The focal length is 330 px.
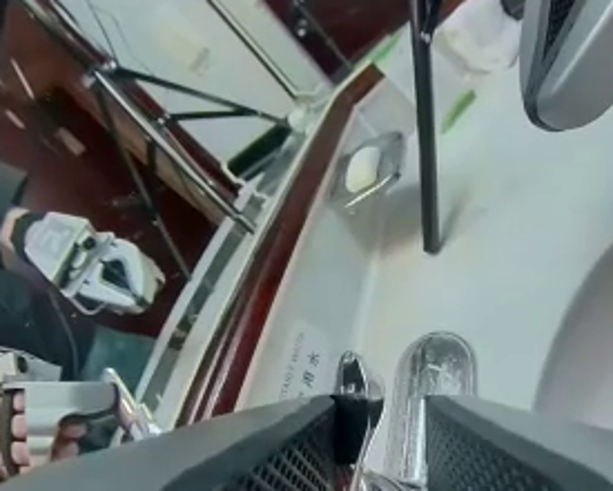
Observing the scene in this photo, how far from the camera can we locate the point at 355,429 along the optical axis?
109mm

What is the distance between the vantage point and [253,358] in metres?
0.238

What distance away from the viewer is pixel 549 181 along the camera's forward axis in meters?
0.252

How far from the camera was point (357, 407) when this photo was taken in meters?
0.110

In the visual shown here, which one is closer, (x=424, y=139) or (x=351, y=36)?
(x=424, y=139)

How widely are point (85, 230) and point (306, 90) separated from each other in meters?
0.544

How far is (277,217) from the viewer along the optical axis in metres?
0.302

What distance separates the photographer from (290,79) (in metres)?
0.744

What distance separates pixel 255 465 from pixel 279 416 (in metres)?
0.028

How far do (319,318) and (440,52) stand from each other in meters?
0.429

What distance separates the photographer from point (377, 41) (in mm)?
460

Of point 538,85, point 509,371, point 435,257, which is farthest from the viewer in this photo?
point 435,257

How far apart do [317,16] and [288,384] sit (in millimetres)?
710

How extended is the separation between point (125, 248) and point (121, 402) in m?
0.241

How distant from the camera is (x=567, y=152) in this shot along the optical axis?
252 millimetres

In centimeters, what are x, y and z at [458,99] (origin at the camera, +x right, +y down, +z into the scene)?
(21.6, -21.8, 43.2)

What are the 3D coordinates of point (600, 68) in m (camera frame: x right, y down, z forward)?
(0.090, -0.057, 0.072)

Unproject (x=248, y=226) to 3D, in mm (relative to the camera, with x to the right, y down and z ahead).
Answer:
(-77, -25, 450)

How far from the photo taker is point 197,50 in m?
0.764

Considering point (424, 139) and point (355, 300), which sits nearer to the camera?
point (424, 139)

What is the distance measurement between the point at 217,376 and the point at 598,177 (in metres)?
0.338

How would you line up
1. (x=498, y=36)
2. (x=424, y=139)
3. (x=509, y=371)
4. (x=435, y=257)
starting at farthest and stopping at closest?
(x=498, y=36)
(x=435, y=257)
(x=424, y=139)
(x=509, y=371)

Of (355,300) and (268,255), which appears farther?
(355,300)
